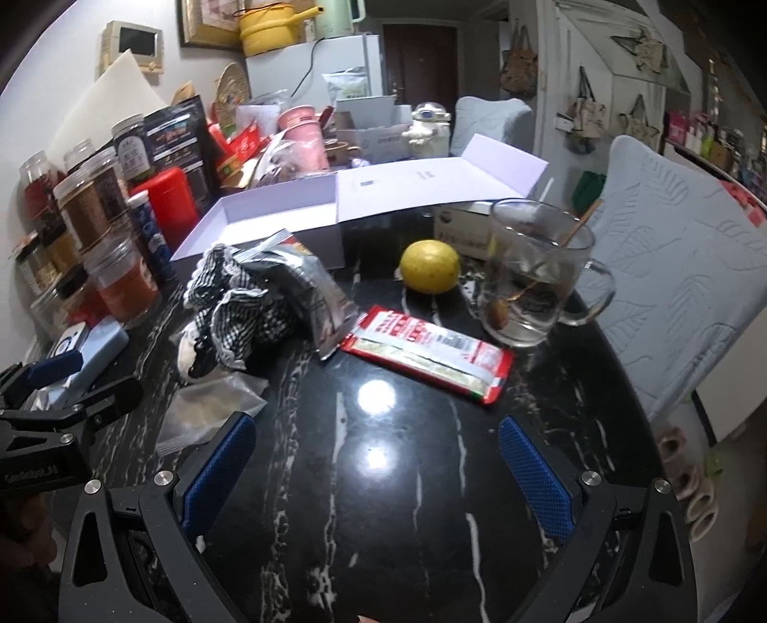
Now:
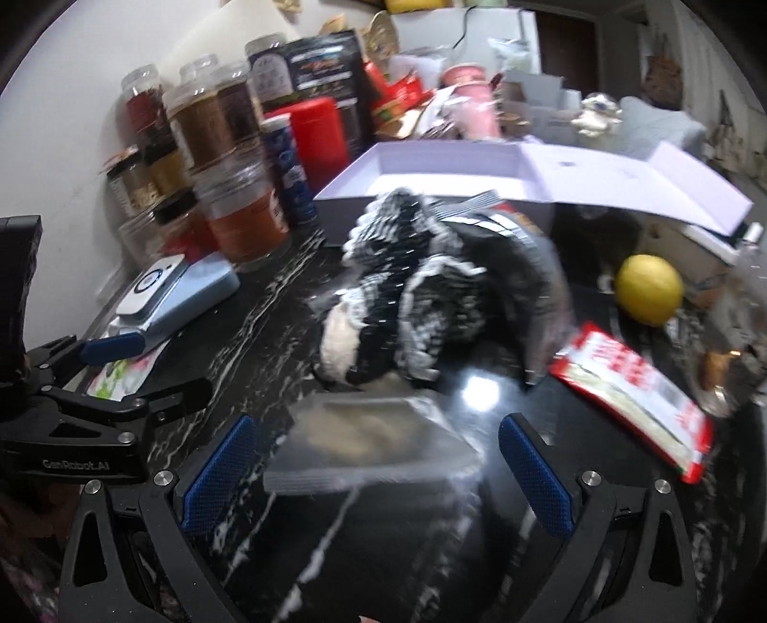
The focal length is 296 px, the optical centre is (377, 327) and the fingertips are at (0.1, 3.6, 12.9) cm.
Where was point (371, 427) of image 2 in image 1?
[206, 401]
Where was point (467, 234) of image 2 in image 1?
[256, 268]
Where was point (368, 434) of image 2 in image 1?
[206, 406]
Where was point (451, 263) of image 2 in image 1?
[240, 292]
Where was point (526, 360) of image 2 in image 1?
[315, 344]
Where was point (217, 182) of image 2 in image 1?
[100, 258]
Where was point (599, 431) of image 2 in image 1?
[386, 381]
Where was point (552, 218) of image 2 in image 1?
[340, 235]
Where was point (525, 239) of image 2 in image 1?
[296, 261]
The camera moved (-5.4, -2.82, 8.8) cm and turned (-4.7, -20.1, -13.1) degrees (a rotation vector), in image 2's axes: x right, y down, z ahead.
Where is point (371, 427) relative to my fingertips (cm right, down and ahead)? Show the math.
In image 1: (206, 401)
Lens distortion: large, but it has little effect on this depth
Corrected for the turn = (206, 401) rotated by (4.7, 20.1, 13.1) degrees = (318, 344)
Parallax in y = 344 - 427 = -83 px
Pixels from centre = 344 - 327 = 17 px
Depth = (focal length * move down - pixels from centre * move ahead) / parallax = (296 * (-2.82) - 17 * 8.8) / (-83) = (-834.72 - 149.6) / (-83) = -984.32 / (-83) = 11.9 cm
Right of the camera ~ -0.3 cm
Down from the camera ~ 4.2 cm
Offset = (right, down, depth) - fingertips = (-0.3, 4.2, 11.9) - (0.1, 3.6, 12.9) = (-0.4, 0.6, -1.0) cm
Between the fingers? yes
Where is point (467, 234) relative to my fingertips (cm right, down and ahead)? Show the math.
In image 1: (256, 268)
Lens distortion: too large to triangulate
Estimated depth ~ 15.9 cm
Right of the camera ~ 5.2 cm
Down from the camera ~ -5.4 cm
Offset = (right, down, depth) - fingertips = (5.2, -5.4, 15.9) - (0.1, 3.6, 12.9) = (5.1, -9.0, 3.0) cm
Between the fingers? no
